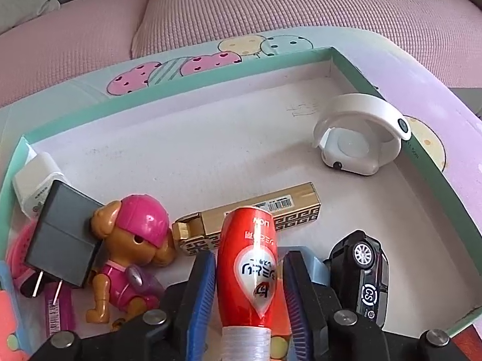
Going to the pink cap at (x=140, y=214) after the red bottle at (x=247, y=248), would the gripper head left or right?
left

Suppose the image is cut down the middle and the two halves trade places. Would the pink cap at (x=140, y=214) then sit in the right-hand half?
yes

